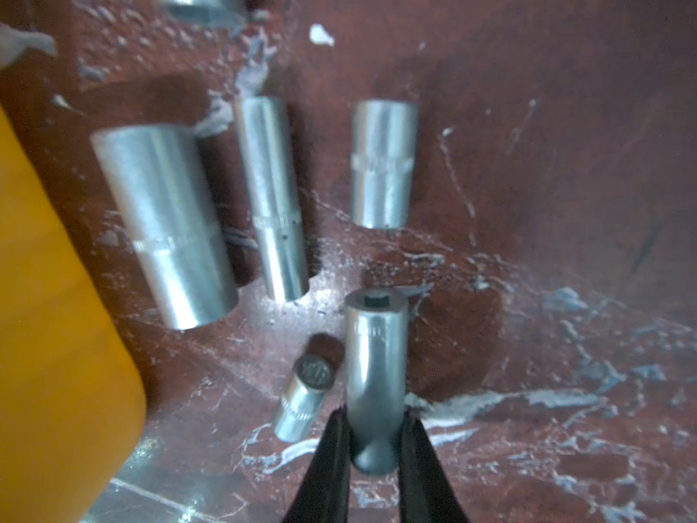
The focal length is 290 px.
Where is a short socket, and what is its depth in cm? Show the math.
Location: (310, 384)
Edges: (286, 441), (320, 357)
Size in pixels = sqrt((320 - 286)**2 + (441 - 357)**2) = 91 px
Real size ~ 2.8 cm
Depth = focal length * real size / size in pixels = 290 * 2.8 / 91 = 8.9 cm
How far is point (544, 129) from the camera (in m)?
0.066
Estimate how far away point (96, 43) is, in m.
0.074
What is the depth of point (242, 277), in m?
0.092
